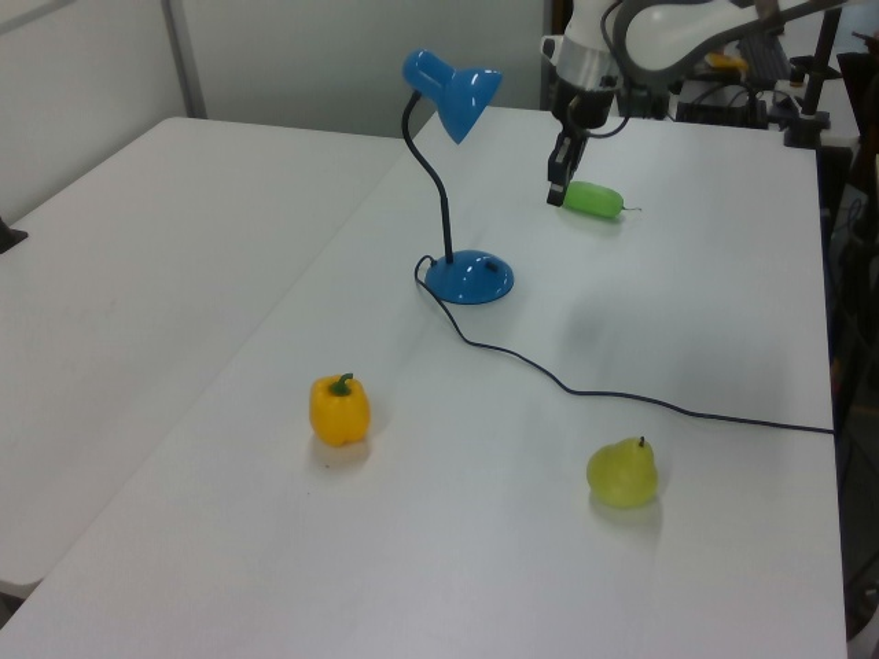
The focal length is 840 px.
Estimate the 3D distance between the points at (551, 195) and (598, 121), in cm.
13.0
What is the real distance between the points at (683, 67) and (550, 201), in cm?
30.7
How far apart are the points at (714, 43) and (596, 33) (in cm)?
16.7
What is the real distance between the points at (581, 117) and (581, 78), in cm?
5.2
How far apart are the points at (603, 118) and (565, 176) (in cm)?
8.8
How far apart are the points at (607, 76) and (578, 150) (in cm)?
11.2
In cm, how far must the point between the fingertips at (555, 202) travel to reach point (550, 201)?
1.4
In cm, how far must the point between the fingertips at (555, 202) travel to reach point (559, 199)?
2.0
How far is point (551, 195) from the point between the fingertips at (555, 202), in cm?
2.1
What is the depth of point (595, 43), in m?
1.011
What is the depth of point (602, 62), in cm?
102.1
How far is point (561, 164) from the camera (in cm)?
108.9
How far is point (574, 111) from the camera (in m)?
1.070
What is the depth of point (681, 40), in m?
0.887
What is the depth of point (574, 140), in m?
1.090
